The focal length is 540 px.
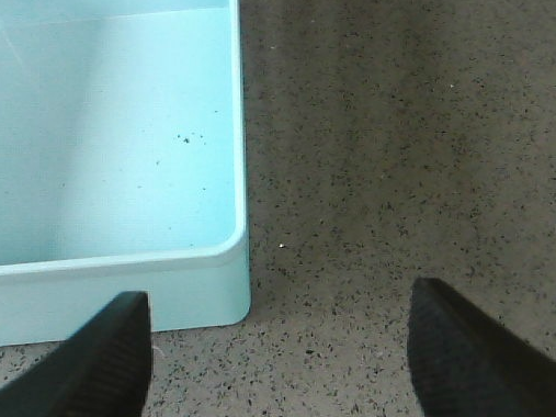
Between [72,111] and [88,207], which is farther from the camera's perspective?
[72,111]

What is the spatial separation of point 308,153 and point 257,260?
93 mm

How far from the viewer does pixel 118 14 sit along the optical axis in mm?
486

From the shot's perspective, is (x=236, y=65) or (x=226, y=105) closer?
(x=236, y=65)

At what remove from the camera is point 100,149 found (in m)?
0.399

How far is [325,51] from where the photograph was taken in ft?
1.461

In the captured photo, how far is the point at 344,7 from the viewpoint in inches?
18.71

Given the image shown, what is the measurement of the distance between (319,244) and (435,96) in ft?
0.515

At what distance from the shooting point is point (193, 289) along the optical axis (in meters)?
0.259

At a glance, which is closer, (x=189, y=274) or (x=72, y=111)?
(x=189, y=274)

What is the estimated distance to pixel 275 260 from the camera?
0.340m

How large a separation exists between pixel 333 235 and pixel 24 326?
0.182 metres

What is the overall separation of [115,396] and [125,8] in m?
0.456

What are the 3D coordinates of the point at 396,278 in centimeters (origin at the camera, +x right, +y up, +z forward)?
(7.2, -4.2, 32.7)

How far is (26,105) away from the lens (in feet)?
1.412

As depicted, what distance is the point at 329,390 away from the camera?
11.61 inches

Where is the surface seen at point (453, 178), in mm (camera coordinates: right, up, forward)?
(120, 21, 364)

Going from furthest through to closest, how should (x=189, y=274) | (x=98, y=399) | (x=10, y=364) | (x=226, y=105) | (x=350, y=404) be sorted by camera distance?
1. (x=226, y=105)
2. (x=10, y=364)
3. (x=350, y=404)
4. (x=189, y=274)
5. (x=98, y=399)

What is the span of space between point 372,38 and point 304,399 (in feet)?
0.977

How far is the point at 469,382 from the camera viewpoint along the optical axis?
8.7 cm

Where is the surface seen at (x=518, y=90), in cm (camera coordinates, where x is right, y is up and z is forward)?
(18.3, 9.0, 40.4)

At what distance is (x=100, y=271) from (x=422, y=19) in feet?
1.167

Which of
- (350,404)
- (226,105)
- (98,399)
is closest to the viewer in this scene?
(98,399)
